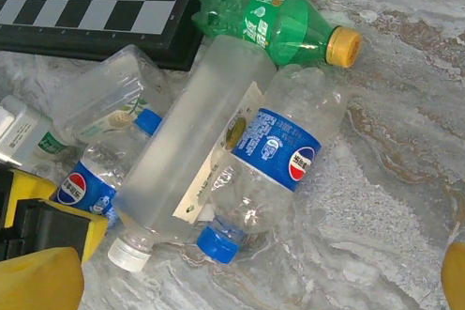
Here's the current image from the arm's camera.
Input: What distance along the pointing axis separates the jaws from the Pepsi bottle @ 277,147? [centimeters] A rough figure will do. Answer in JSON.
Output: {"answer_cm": 16}
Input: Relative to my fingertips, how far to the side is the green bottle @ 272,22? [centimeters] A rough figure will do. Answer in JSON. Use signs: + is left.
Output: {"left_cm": -1}
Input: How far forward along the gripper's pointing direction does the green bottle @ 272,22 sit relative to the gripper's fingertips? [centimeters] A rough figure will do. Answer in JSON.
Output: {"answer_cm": 24}
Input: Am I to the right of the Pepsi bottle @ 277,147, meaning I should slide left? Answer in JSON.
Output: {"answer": false}
